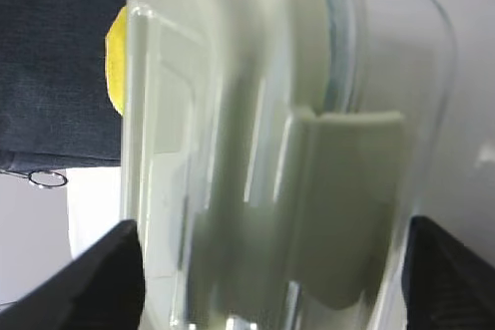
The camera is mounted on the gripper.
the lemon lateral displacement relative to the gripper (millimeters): left: 79
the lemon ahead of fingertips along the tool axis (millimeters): 154
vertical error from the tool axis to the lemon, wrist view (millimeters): up: 3
